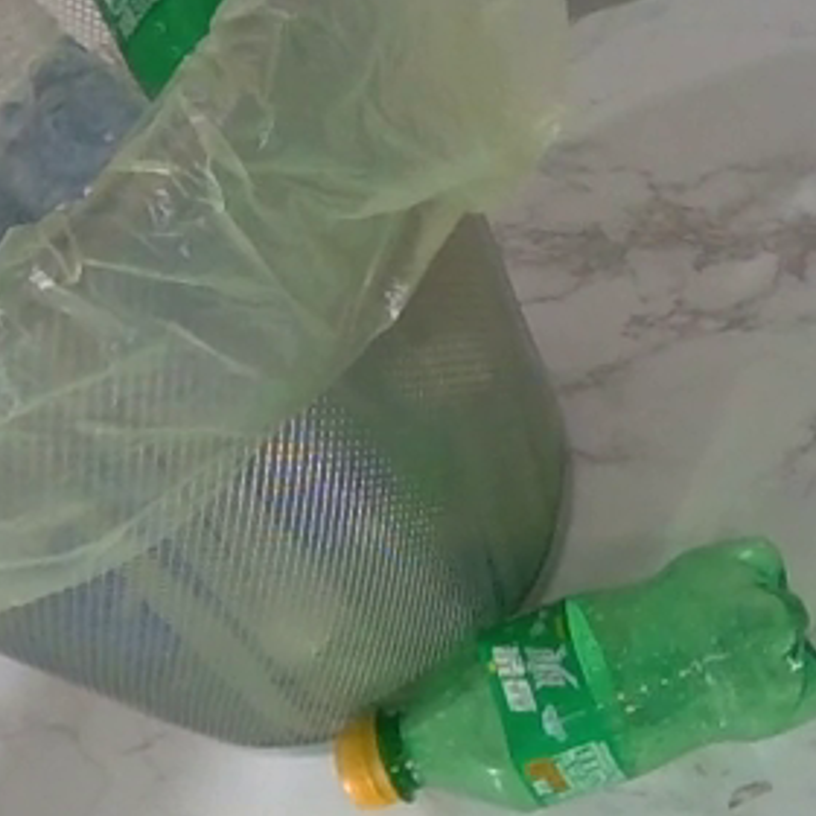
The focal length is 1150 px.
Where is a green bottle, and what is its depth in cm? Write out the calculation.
Location: (578, 697)
Edges: (348, 790), (806, 615)
Apparent size = √((806 − 348)² + (790 − 615)²) = 490 px
Physical size ≈ 15.8 cm
Depth = focal length × physical size / apparent size = 1150 × 15.8 / 490 = 37.1 cm
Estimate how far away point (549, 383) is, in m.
0.45
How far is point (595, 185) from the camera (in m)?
0.53
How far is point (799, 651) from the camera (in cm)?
34.5
